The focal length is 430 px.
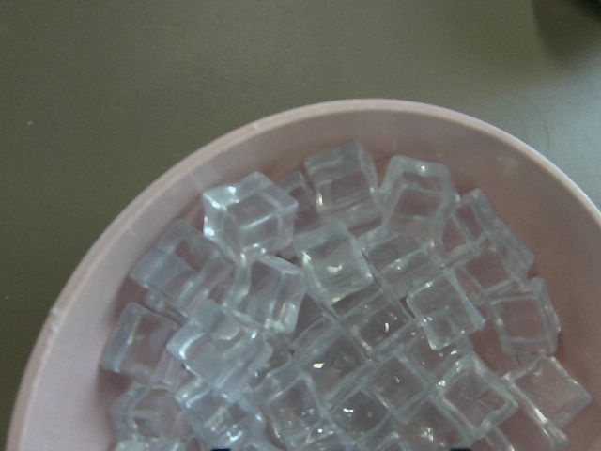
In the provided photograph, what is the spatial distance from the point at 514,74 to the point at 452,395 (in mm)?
191

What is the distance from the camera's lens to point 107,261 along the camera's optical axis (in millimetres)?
113

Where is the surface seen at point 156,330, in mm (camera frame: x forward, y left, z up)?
(144, 48, -35)

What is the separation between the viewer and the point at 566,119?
0.266 m

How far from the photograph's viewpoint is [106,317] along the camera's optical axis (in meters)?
0.132

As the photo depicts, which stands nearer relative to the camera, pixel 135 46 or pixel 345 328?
pixel 345 328

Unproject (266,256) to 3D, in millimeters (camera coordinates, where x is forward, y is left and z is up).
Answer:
(152, 12, -11)

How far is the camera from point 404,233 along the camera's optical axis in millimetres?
170

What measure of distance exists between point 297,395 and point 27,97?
172 millimetres

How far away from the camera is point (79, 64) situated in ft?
0.650

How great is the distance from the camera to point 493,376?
174mm

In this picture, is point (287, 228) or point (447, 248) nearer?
point (287, 228)

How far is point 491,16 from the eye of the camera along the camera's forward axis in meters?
0.258

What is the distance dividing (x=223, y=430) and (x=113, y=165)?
12.4cm

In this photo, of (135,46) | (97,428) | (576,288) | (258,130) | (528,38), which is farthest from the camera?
(528,38)

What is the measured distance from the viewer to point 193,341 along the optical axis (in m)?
0.146

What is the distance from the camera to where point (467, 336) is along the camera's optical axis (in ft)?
0.581

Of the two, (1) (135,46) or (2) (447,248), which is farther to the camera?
(1) (135,46)

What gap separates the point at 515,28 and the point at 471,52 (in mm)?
36

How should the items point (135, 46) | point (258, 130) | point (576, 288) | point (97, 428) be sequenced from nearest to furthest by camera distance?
point (258, 130), point (97, 428), point (576, 288), point (135, 46)

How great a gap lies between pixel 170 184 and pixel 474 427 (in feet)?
0.486

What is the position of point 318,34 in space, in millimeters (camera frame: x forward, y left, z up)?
(229, -9, 100)

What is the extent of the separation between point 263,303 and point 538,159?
0.345ft
